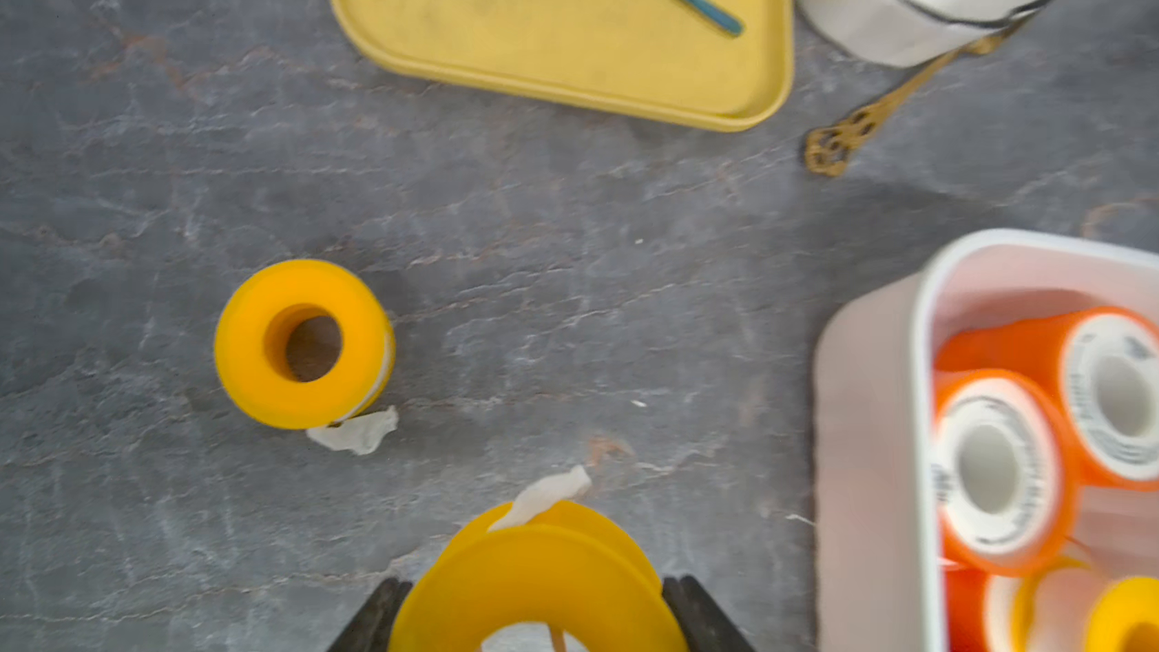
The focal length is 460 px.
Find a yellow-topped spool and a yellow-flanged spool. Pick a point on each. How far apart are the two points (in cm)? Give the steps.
Yellow-topped spool: at (565, 573), depth ≈ 7.9 cm
Yellow-flanged spool: at (294, 291), depth ≈ 16.9 cm
Gap across the image ≈ 10.7 cm
Depth gap = 16.9 - 7.9 = 9.0 cm
Total distance = √(gap across the image² + depth gap²) = √(10.7² + 9.0²) = 14.0 cm
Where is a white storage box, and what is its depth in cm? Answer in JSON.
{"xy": [1001, 277], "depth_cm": 19.4}
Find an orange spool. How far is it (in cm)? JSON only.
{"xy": [1005, 472], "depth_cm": 17.8}
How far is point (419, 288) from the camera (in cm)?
20.1
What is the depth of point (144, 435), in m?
0.176
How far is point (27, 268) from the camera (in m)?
0.178
